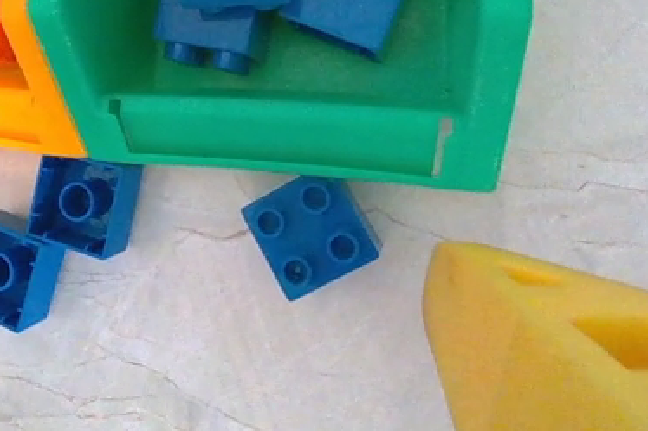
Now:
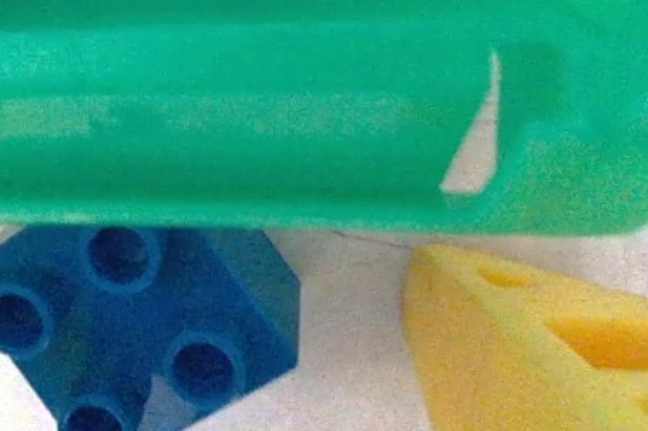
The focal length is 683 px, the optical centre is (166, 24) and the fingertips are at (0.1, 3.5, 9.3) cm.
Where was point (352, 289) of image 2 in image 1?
[406, 248]
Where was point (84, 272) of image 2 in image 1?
[300, 204]
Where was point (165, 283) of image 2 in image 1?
[330, 211]
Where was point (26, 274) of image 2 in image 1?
[275, 204]
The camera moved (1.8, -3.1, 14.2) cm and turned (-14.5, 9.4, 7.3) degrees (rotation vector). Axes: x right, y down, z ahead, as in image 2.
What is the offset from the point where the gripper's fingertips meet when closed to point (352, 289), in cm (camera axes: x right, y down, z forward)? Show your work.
Match in image 1: (406, 248)
Lens distortion: small
Corrected for the turn = (406, 248) rotated by (14.5, -9.4, -7.3) degrees = (292, 40)
Disparity in y = 40 − 289 = -249 px
Pixels from centre = 40 − 24 = 16 px
Depth = (focal length × move down − pixels from centre × move ahead) ÷ disparity = (683 × (-3.1) − 16 × 14.2) ÷ (-249) = (-2117.3 − 227.2) ÷ (-249) = -2344.5 ÷ (-249) = 9.4 cm
Right of the camera = (x − centre x) × depth ÷ focal length = (352 − 166) × 9.4 ÷ 683 = 2.6 cm
Down from the camera = (y − centre y) × depth ÷ focal length = (289 − 24) × 9.4 ÷ 683 = 3.6 cm
Offset = (right, down, depth) − fingertips = (2.6, 3.6, 9.4) − (0.1, 3.5, 9.3) = (2.5, 0.1, 0.1) cm
If I closed now, would that point be between the fingertips? maybe
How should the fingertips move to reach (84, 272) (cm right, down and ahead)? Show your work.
Match in image 1: (300, 204)
Lens distortion: small
Corrected for the turn = (300, 204) rotated by (14.5, -9.4, -7.3) degrees = (194, 15)
Disparity in y = 15 − 272 = -257 px
Pixels from centre = 15 − 24 = -9 px
Depth = (focal length × move down − pixels from centre × move ahead) ÷ disparity = (683 × (-3.1) − (-9) × 14.2) ÷ (-257) = (-2117.3 − (-127.8)) ÷ (-257) = -1989.5 ÷ (-257) = 7.7 cm
Right of the camera = (x − centre x) × depth ÷ focal length = (84 − 166) × 7.7 ÷ 683 = -0.9 cm
Down from the camera = (y − centre y) × depth ÷ focal length = (272 − 24) × 7.7 ÷ 683 = 2.8 cm
Offset = (right, down, depth) − fingertips = (-0.9, 2.8, 7.7) − (0.1, 3.5, 9.3) = (-1.0, -0.7, -1.6) cm
If I closed now, would that point be between the fingertips? maybe
